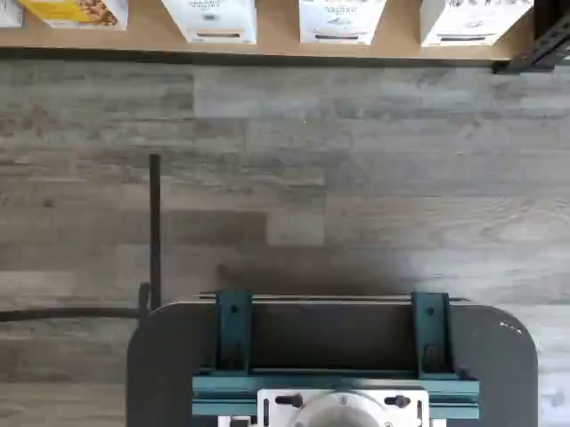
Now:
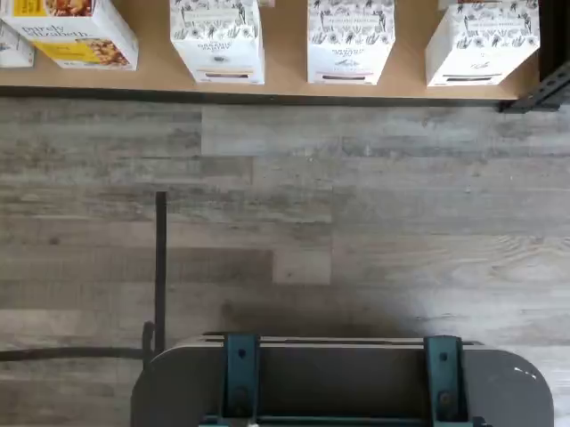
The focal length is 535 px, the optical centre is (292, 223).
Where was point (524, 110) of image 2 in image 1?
[518, 71]
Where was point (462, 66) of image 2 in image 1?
[456, 25]
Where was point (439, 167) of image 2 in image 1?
[432, 129]
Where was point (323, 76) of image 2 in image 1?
[316, 36]
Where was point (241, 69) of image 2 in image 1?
[233, 28]
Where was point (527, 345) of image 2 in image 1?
[519, 304]
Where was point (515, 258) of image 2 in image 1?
[506, 219]
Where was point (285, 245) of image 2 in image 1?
[279, 208]
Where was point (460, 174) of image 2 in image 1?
[454, 136]
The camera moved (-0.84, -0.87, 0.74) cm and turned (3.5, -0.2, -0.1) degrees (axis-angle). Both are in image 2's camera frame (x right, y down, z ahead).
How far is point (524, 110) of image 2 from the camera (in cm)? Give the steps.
Match in image 1: (518, 71)
Lens distortion: small
Without the rotation = (518, 71) rotated by (-3.5, 0.2, 0.1) degrees = (517, 106)
Shift in x = 517 - 524 = -7 px, too small to triangulate
Depth ≈ 97.6 cm
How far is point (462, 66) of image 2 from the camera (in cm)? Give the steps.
Match in image 1: (456, 25)
Lens distortion: small
Without the rotation = (456, 25) rotated by (-3.5, 0.2, 0.1) degrees = (455, 61)
Shift in x = 455 - 462 = -7 px, too small to triangulate
Depth ≈ 81.9 cm
